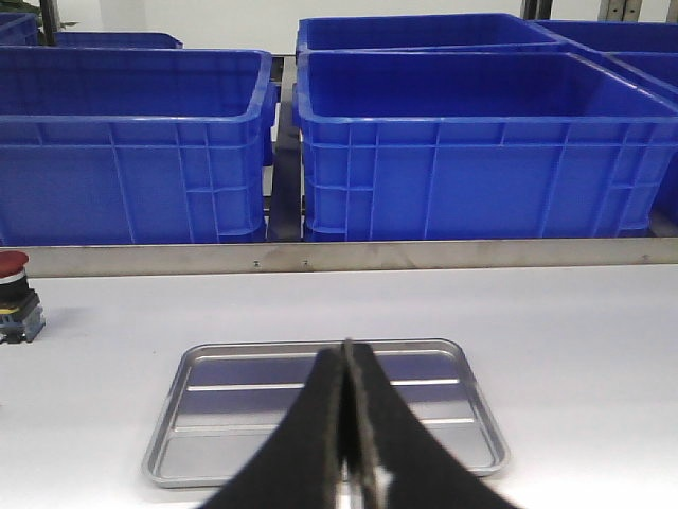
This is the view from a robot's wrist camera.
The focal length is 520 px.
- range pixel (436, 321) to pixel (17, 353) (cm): 37.8
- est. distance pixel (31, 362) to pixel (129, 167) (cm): 20.8
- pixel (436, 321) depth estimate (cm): 50.8
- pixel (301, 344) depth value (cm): 45.8
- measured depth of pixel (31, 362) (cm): 44.5
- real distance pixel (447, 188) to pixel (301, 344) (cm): 24.5
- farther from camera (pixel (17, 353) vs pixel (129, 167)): pixel (129, 167)
